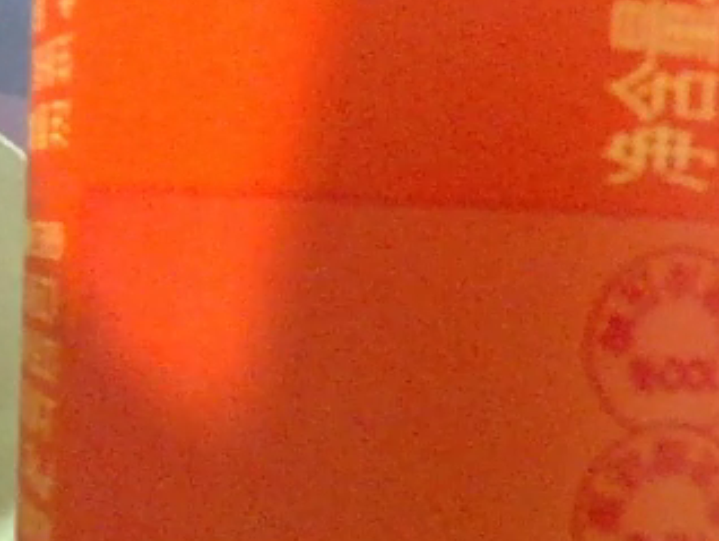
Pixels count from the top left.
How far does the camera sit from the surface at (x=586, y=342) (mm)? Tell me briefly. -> In camera coordinates, the surface at (x=586, y=342) has a depth of 46 mm.
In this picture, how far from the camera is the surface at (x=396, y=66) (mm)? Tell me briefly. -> The distance from the camera to the surface at (x=396, y=66) is 46 mm.
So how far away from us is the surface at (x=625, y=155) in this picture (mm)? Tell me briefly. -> From the lens, the surface at (x=625, y=155) is about 46 mm away.
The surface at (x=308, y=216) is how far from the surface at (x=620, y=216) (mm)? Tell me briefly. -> The real-world distance between the surface at (x=620, y=216) and the surface at (x=308, y=216) is approximately 16 mm.
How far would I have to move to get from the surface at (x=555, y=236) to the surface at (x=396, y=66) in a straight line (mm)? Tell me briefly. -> distance from the surface at (x=555, y=236) to the surface at (x=396, y=66) is roughly 12 mm
